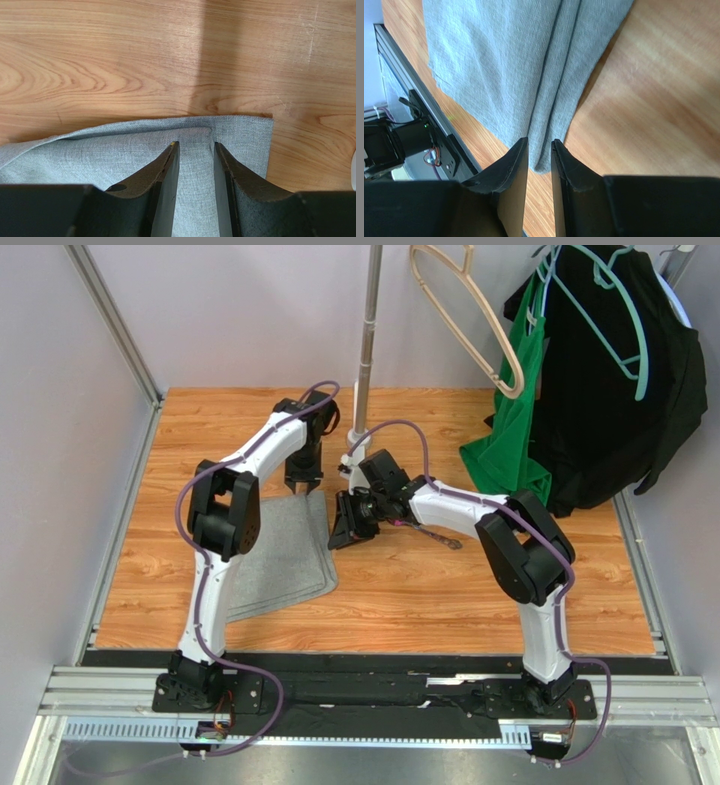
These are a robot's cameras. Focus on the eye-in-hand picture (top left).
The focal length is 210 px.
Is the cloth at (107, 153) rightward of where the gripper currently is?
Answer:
No.
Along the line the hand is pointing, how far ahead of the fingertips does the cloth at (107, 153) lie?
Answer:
Looks like 0.4 inches.
